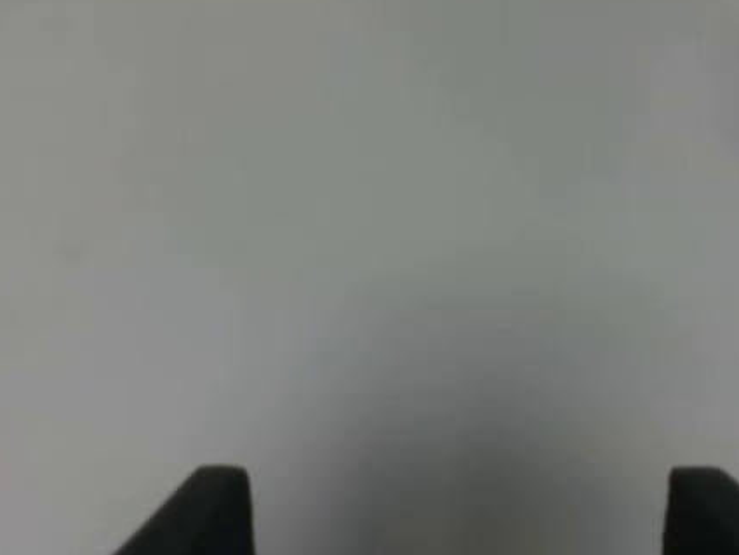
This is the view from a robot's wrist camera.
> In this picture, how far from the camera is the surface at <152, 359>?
13.6 in
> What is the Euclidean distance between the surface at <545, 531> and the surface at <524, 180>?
5.4 in
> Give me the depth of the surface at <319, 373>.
13.7 in
